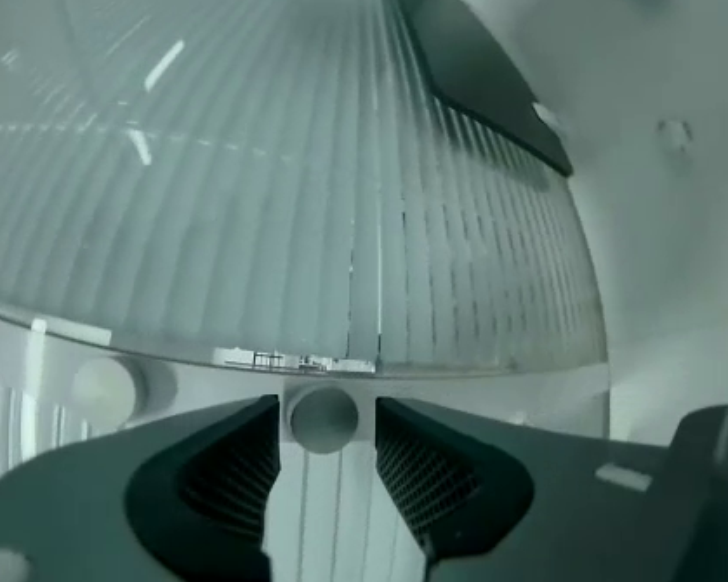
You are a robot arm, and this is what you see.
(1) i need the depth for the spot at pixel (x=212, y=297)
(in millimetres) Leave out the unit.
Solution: 128
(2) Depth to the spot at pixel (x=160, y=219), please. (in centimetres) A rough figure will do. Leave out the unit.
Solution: 13
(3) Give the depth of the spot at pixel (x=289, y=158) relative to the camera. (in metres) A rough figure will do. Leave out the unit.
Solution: 0.17
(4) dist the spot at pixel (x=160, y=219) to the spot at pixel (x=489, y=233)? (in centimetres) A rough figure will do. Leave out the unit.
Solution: 25
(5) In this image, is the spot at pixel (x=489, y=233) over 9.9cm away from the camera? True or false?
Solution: true
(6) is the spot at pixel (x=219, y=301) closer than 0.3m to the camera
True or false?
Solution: true
